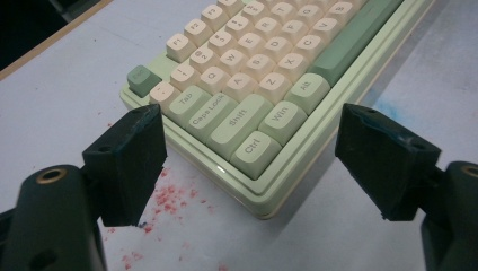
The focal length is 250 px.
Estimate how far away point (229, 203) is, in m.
0.14
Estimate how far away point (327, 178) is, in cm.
13.3
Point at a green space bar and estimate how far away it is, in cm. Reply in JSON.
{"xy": [329, 66], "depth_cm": 14.0}
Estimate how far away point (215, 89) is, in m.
0.15
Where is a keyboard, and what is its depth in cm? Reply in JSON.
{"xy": [256, 73], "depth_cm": 15.2}
